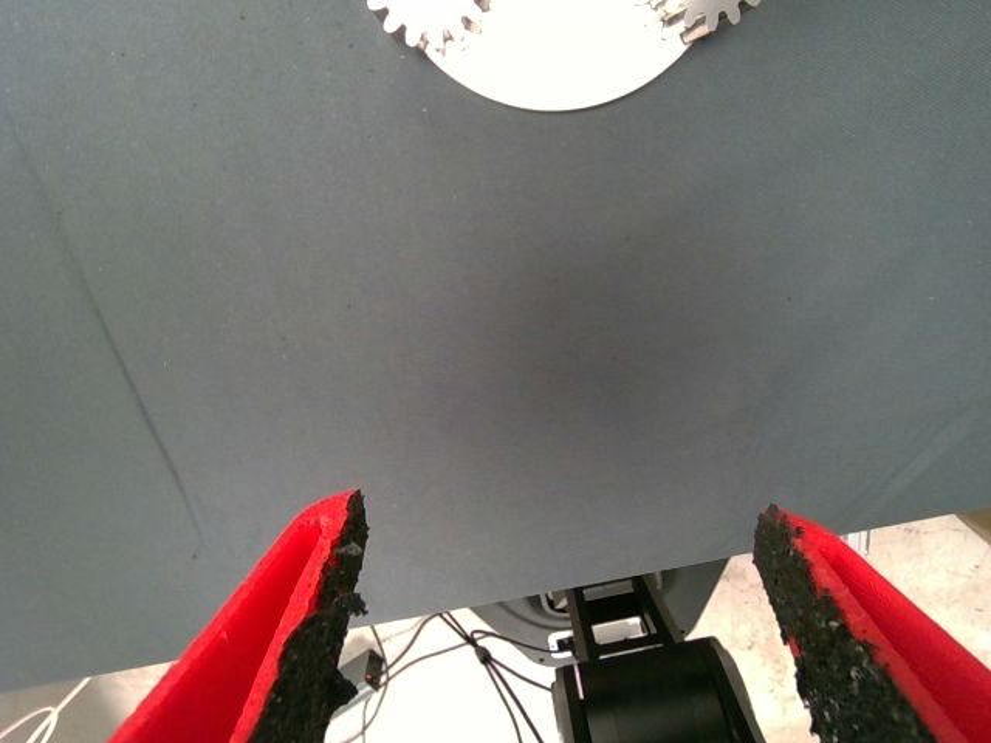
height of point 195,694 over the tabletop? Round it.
9 inches
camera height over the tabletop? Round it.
10 inches
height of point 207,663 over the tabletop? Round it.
8 inches
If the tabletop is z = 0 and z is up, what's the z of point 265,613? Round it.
8 inches
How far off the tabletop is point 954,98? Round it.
0 inches
